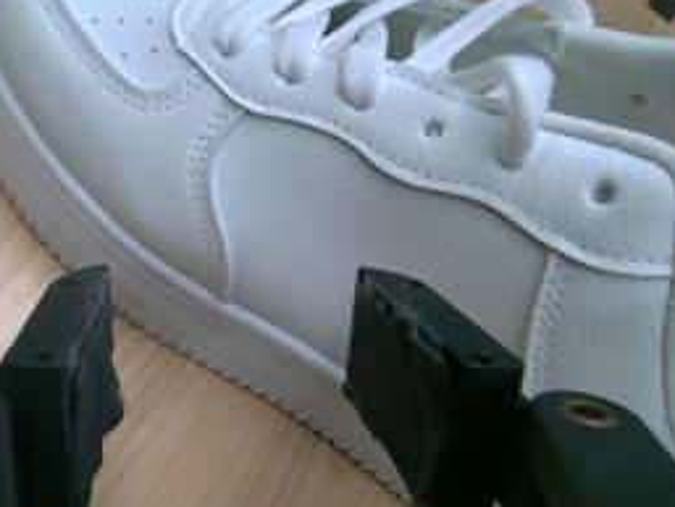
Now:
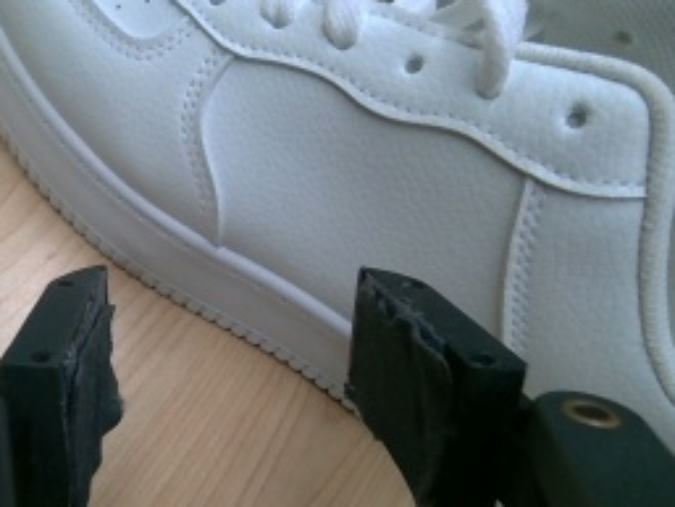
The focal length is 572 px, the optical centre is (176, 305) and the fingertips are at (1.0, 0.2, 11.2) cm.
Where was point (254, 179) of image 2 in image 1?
[265, 236]
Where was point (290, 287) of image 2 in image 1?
[299, 345]
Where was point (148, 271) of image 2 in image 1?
[150, 322]
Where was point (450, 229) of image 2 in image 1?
[469, 298]
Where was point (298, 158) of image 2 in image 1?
[311, 218]
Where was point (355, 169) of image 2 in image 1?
[371, 232]
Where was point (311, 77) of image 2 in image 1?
[326, 137]
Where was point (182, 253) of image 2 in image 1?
[187, 306]
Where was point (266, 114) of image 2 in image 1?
[278, 172]
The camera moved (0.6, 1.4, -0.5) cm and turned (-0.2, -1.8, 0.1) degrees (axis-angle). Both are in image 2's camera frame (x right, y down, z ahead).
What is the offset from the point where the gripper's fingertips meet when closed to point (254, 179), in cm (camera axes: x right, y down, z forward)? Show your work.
In image 1: (265, 236)
Lens distortion: small
Without the rotation = (265, 236) rotated by (0.2, 1.8, -0.1) degrees = (283, 233)
Shift in y = 233 − 179 = 54 px
Pixels from centre = 233 − 305 = -72 px
Depth = (focal length × move down − pixels from centre × move ahead) / shift = (572 × 1.4 − (-72) × (-0.5)) / 54 = (800.8 − 36) / 54 = 764.8 / 54 = 14.2 cm
Right of the camera = (x − centre x) × depth / focal length = (254 − 176) × 14.2 / 572 = 1.9 cm
Down from the camera = (y − centre y) × depth / focal length = (179 − 305) × 14.2 / 572 = -3.1 cm
Offset = (right, down, depth) − fingertips = (1.9, -3.1, 14.2) − (1.0, 0.2, 11.2) = (0.9, -3.3, 3.0) cm
Would closing now pinch that exact spot? no
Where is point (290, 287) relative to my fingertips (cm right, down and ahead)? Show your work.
In image 1: (299, 345)
Lens distortion: small
Without the rotation = (299, 345) rotated by (0.2, 1.8, -0.1) degrees = (318, 343)
Shift in y = 343 − 287 = 56 px
Pixels from centre = 343 − 305 = 38 px
Depth = (focal length × move down − pixels from centre × move ahead) / shift = (572 × 1.4 − 38 × (-0.5)) / 56 = (800.8 − (-19)) / 56 = 819.8 / 56 = 14.6 cm
Right of the camera = (x − centre x) × depth / focal length = (290 − 176) × 14.6 / 572 = 2.9 cm
Down from the camera = (y − centre y) × depth / focal length = (287 − 305) × 14.6 / 572 = -0.5 cm
Offset = (right, down, depth) − fingertips = (2.9, -0.5, 14.6) − (1.0, 0.2, 11.2) = (1.9, -0.7, 3.4) cm
Would closing now pinch that exact spot? no
